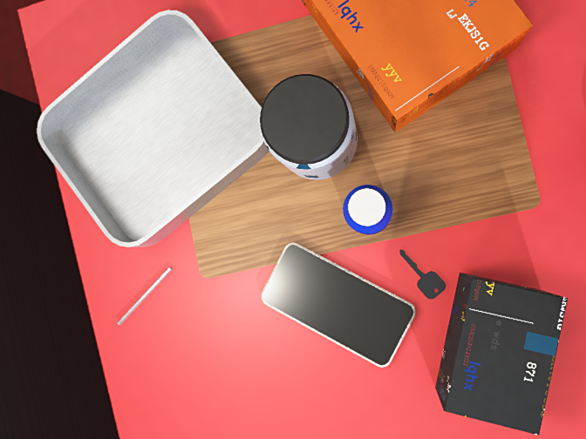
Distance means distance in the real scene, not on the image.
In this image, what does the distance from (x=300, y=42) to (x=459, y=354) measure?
1.108ft

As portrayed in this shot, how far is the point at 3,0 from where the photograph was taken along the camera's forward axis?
52.54 inches

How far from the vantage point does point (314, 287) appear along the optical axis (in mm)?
557

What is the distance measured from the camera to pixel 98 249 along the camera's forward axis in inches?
23.79

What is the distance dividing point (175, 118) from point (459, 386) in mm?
377

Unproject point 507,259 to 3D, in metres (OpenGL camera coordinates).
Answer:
(0.205, -0.038, -0.541)

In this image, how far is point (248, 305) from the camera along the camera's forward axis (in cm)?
57.7

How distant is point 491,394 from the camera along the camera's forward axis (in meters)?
0.464

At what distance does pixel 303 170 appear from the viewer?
489 mm

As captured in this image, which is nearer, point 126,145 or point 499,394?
point 499,394

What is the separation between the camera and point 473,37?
1.608 ft

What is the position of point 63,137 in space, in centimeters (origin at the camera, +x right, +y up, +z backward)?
(-24.7, 8.8, -60.9)

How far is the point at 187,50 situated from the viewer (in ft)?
1.941

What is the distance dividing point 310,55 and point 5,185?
0.483 meters

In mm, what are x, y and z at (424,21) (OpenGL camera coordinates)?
(115, 174, -497)

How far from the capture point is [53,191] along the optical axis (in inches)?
35.67

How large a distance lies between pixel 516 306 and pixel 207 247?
0.300 metres

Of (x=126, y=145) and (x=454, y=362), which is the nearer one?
(x=454, y=362)

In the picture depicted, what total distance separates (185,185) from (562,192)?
1.216 ft

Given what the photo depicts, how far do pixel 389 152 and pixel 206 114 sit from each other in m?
0.191
